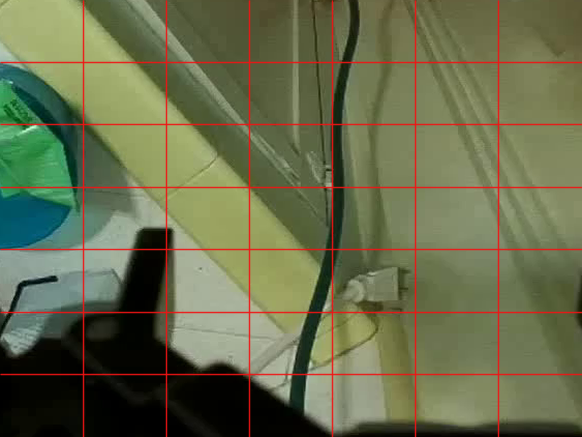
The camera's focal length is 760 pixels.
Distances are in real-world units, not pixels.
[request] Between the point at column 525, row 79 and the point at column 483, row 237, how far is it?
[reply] About 42.8 cm
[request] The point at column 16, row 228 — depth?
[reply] About 47.6 cm
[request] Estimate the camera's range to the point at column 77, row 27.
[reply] About 43.0 cm
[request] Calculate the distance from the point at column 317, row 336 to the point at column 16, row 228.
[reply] About 22.6 cm
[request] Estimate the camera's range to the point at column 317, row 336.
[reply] About 55.8 cm
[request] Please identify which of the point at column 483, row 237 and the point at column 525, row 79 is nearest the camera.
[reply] The point at column 483, row 237
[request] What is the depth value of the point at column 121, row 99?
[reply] About 45.5 cm
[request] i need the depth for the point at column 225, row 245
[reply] About 51.4 cm
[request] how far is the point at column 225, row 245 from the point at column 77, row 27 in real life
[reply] About 17.4 cm
